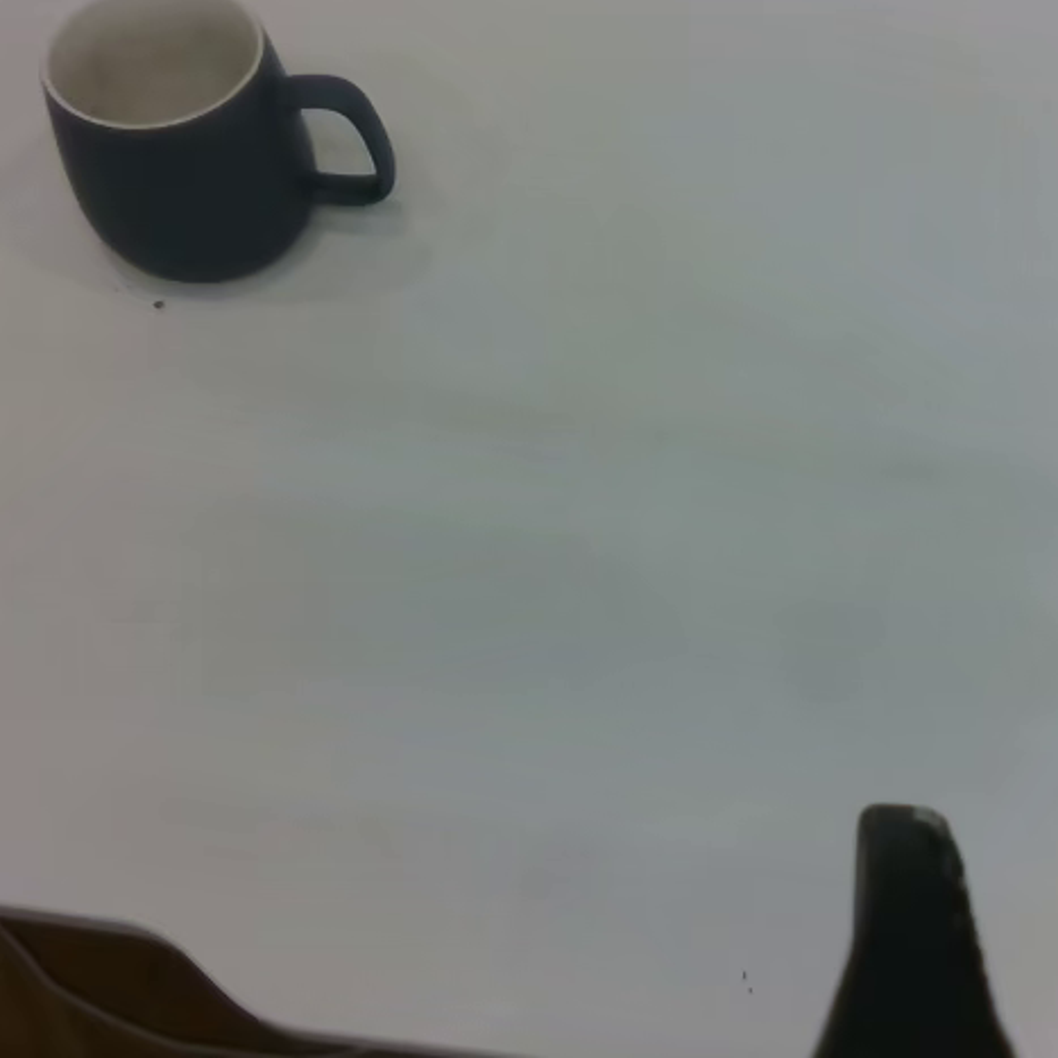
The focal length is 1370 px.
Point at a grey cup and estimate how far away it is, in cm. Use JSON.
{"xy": [184, 134], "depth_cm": 50.0}
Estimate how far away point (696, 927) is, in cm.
45.9
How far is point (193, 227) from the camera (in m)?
0.543
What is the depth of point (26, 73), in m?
0.629
